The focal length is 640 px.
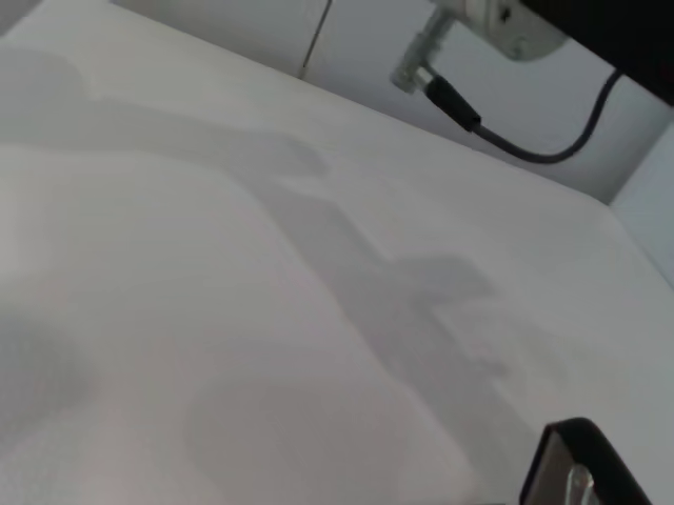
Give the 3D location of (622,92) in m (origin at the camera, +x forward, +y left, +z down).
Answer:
(0.624, -0.270, -0.158)

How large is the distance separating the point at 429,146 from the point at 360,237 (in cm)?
20.1

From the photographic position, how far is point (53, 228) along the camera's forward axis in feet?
0.954

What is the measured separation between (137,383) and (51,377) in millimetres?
31

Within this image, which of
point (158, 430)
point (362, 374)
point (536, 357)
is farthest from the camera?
point (536, 357)

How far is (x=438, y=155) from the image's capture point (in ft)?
1.858

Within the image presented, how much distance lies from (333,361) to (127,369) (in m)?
0.097

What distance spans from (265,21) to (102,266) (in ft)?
1.151

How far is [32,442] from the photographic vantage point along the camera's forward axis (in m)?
0.213

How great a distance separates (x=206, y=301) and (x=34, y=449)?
0.104m

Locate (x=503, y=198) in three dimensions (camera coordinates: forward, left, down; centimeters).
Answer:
(55.8, -14.0, -4.9)

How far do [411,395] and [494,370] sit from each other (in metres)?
0.069

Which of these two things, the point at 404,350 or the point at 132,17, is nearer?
the point at 404,350

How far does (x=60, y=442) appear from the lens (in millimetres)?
217

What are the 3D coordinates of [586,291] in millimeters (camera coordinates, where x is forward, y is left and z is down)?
(487, -183, 28)

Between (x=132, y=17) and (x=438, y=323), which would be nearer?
(x=438, y=323)

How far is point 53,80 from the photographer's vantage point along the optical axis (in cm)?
39.4

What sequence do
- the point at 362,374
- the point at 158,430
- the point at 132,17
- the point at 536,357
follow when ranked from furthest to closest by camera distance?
the point at 132,17
the point at 536,357
the point at 362,374
the point at 158,430

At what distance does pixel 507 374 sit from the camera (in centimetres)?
36.2

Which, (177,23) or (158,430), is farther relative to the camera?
(177,23)

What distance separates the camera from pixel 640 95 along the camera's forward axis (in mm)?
620

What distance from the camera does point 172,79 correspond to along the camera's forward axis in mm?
463

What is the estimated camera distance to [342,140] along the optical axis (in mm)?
505
